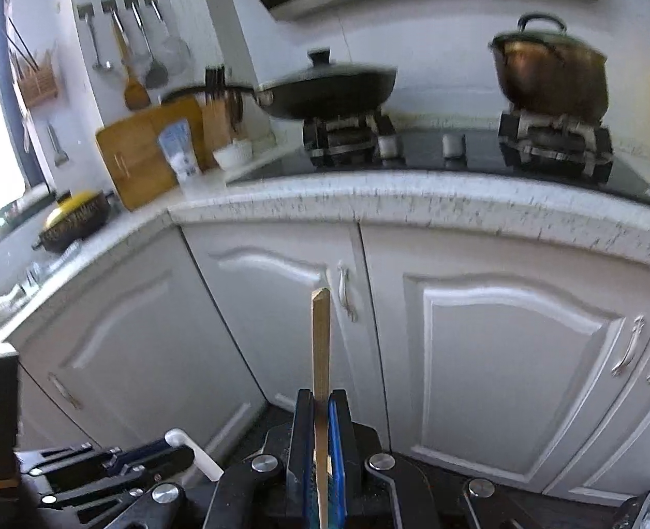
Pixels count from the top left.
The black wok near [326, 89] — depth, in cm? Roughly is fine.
53

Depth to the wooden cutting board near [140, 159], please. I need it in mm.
796

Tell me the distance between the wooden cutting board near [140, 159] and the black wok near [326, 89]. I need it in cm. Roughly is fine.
60

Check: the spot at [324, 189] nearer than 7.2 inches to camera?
no

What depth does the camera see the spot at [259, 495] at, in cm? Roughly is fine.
6

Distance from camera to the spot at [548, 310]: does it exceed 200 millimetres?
yes

